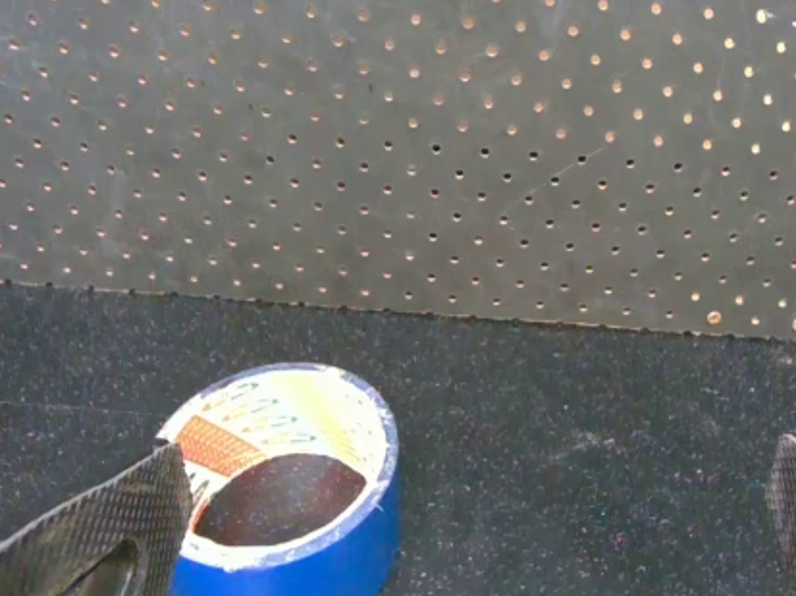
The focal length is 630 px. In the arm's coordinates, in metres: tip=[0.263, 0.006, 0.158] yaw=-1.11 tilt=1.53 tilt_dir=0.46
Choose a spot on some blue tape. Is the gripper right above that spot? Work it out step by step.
Blue tape: pixel (336, 566)
Spot straight below the gripper: below the image
Error right in the image ≈ -0.040 m
Error up in the image ≈ 0.051 m
Image right, in the arm's axes = (cos(yaw), sin(yaw)) = (cos(-1.11), sin(-1.11)) = (0.445, -0.896)
Image up, in the arm's axes = (-sin(yaw), cos(yaw)) = (0.896, 0.445)
Move = error right × image right + error up × image up = -0.040 × (0.445, -0.896) + 0.051 × (0.896, 0.445) = (0.028, 0.059) m
Goal = tip + move = (0.263, 0.006) + (0.028, 0.059) = (0.291, 0.065) m
Length of the move = √(0.028² + 0.059²) = 0.065 m
Lined up (within 0.02 m)? 0.065 ≥ 0.02, so no
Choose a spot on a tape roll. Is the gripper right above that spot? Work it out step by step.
Tape roll: pixel (288, 413)
Spot straight below the gripper: below the image
Error right in the image ≈ -0.077 m
Error up in the image ≈ 0.126 m
Image right, in the arm's axes = (cos(yaw), sin(yaw)) = (cos(-1.11), sin(-1.11)) = (0.445, -0.896)
Image up, in the arm's axes = (-sin(yaw), cos(yaw)) = (0.896, 0.445)
Move = error right × image right + error up × image up = -0.077 × (0.445, -0.896) + 0.126 × (0.896, 0.445) = (0.079, 0.125) m
Goal = tip + move = (0.263, 0.006) + (0.079, 0.125) = (0.342, 0.131) m
Length of the move = √(0.079² + 0.125²) = 0.148 m
Lined up (within 0.02 m)? 0.148 ≥ 0.02, so no
